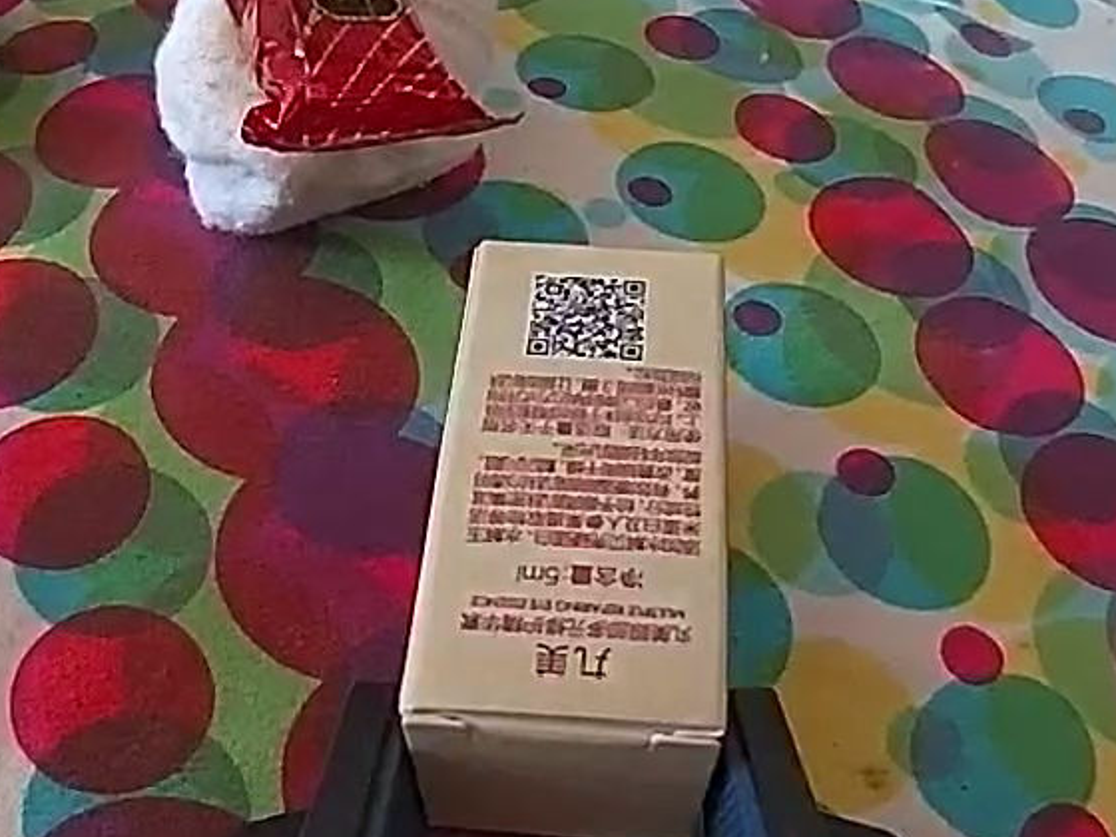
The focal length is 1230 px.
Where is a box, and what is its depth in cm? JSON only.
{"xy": [566, 646], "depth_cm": 10.8}
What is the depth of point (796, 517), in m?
0.158
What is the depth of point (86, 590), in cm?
13.7
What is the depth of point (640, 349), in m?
0.129
